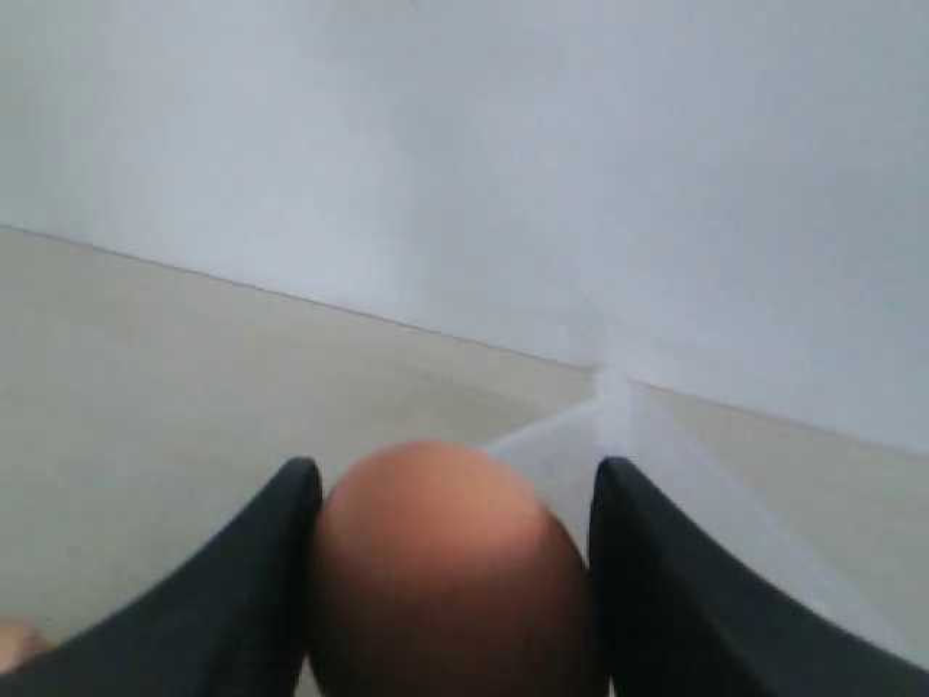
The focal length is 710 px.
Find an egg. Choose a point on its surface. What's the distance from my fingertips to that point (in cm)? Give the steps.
Where the fingertips would meet: pixel (458, 507), depth ≈ 12.0 cm
Egg: pixel (450, 588), depth ≈ 9.3 cm
Ahead = object depth − fingertip depth = 9.3 − 12.0 = -2.7 cm
Right of the fingertips ≈ -0.1 cm
Down from the fingertips ≈ 0.3 cm
Straight-line distance = √(ahead² + right² + down²) = √((-2.7)² + (-0.1)² + 0.3²) = 2.7 cm
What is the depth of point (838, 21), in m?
0.36
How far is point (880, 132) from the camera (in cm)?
38.7
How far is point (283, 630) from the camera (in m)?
0.09
